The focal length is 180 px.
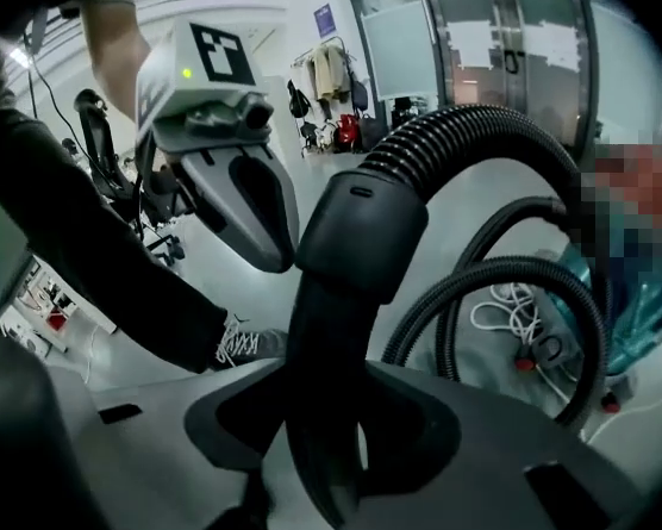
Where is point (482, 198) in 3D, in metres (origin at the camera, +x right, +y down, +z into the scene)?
(0.828, -0.370, 0.795)

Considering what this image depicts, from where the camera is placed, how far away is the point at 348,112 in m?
2.010

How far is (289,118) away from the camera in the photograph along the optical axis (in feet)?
8.272

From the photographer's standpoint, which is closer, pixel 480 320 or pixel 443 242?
pixel 480 320

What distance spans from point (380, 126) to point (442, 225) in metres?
2.011

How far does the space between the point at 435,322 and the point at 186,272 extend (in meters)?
1.170

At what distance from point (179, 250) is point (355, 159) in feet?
6.568

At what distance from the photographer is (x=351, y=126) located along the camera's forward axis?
2.010 metres

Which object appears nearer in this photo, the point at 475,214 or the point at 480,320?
the point at 480,320

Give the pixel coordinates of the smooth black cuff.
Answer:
(354,244)

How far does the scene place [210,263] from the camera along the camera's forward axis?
84.7cm

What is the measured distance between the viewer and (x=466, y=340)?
346mm

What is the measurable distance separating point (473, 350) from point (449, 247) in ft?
1.236

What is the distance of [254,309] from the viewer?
55.3 cm

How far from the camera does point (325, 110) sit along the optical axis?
7.120 feet

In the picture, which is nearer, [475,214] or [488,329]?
[488,329]

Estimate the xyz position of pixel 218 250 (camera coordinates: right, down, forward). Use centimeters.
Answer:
(-64.7, -8.7, 93.4)

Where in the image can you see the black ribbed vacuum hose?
(478, 132)

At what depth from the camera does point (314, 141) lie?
8.240 ft
